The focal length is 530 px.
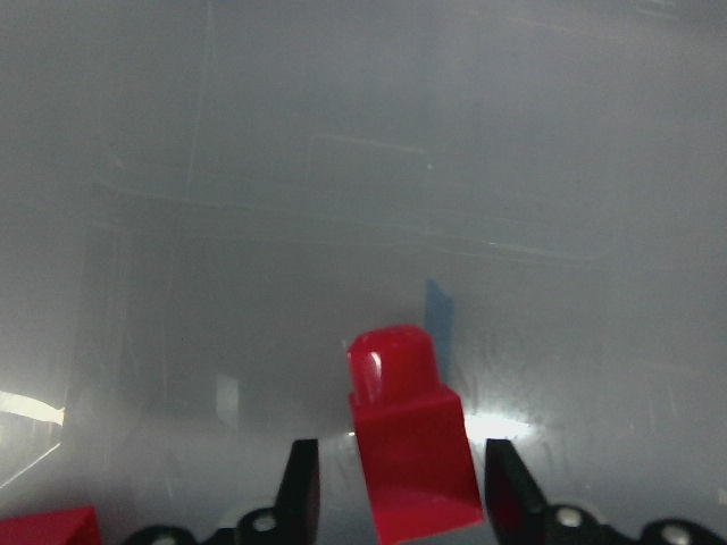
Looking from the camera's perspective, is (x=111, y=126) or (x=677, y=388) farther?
(x=677, y=388)

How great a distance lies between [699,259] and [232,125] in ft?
0.571

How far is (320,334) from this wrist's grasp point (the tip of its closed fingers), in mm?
50

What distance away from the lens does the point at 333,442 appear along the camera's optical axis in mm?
180

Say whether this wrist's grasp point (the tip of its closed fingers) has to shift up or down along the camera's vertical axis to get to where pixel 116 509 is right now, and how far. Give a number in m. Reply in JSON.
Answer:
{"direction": "down", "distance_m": 0.019}

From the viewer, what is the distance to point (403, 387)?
0.153 meters

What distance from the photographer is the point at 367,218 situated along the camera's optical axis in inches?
7.08

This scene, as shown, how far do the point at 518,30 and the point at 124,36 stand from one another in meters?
0.133

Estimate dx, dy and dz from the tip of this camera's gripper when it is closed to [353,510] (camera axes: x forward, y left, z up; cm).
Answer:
(2.1, 1.7, -2.4)

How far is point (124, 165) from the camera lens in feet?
0.560

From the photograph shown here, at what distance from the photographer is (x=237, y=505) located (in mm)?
177

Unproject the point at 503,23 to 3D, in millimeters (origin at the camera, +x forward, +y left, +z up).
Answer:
(183, -47, 87)

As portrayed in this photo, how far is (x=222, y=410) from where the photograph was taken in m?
0.176

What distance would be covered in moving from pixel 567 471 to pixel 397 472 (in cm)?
7.7

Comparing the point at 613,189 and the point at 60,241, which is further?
the point at 613,189

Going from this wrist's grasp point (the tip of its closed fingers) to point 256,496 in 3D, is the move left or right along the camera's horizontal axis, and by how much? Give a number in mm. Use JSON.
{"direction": "left", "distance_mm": 50}

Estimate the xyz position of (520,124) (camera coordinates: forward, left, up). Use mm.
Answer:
(185, -54, 52)

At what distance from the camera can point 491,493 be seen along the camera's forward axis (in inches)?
5.86

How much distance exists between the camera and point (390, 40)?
0.588ft

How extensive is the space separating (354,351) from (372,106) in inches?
3.27

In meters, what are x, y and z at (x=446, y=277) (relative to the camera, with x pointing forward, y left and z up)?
(0.183, -0.027, -0.002)

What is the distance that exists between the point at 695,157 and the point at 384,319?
5.09 inches

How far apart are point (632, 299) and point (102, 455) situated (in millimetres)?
190

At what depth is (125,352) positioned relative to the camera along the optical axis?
172mm

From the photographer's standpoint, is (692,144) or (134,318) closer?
(134,318)
